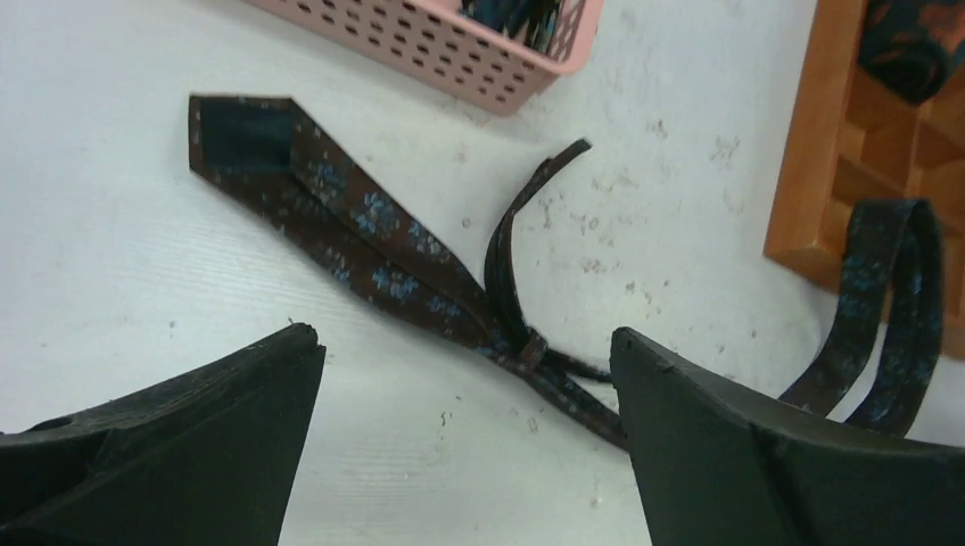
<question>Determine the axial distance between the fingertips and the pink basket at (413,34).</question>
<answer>212 mm</answer>
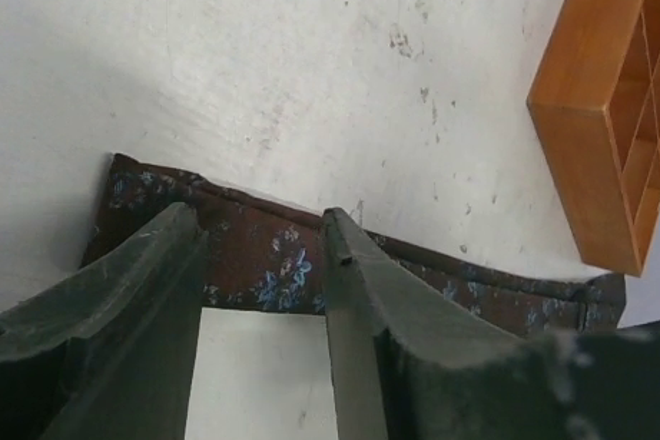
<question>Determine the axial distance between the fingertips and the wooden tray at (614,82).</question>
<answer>192 mm</answer>
